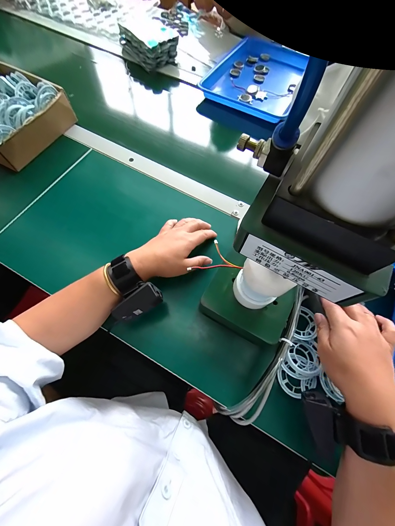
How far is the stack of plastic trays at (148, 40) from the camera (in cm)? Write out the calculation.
Edge pixels: (119, 41), (178, 41)
Actual size ≈ 18.1 cm
Apparent size = 178 - 119 = 59 px
Focal length ≈ 220 px
Distance from the camera = focal length × actual size / apparent size = 220 × 18.1 / 59 = 67.5 cm
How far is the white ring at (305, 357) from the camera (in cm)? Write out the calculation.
Edge pixels: (303, 341), (303, 377)
Actual size ≈ 5.4 cm
Apparent size = 377 - 341 = 36 px
Distance from the camera = focal length × actual size / apparent size = 220 × 5.4 / 36 = 33.0 cm
